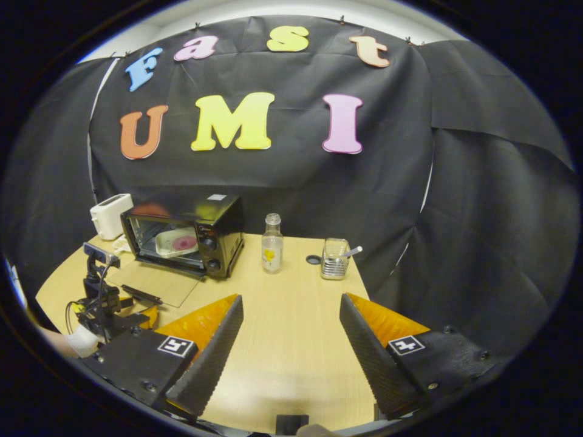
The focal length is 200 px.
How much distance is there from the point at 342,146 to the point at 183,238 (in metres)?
0.727

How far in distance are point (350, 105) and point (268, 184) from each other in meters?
0.541

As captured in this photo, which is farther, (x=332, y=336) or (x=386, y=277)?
(x=386, y=277)

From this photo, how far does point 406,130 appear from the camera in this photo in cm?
69.7

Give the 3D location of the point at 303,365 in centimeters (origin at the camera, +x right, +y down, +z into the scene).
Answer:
(2.6, 31.9, 26.9)

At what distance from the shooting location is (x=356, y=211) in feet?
2.809

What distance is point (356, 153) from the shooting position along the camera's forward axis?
0.756 meters

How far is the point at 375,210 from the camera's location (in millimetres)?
853

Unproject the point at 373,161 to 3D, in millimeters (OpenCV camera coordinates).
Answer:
(357, -283, 767)

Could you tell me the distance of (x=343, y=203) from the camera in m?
0.842

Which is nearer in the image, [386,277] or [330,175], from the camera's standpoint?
[330,175]

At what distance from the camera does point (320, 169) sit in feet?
2.580

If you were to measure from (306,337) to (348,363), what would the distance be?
4.59 inches

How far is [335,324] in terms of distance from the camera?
1.241 ft

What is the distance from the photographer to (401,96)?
24.75 inches

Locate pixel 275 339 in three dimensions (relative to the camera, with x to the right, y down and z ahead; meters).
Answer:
(-0.032, 0.288, 0.334)

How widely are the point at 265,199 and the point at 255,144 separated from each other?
0.912 ft

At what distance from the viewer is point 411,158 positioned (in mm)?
749

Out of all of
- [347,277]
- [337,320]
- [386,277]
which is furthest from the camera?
[386,277]

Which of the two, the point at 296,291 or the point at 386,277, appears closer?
the point at 296,291

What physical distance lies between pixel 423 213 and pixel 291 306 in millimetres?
813

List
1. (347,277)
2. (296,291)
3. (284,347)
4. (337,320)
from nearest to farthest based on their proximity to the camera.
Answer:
(284,347) → (337,320) → (296,291) → (347,277)

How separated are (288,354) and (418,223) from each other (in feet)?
2.979
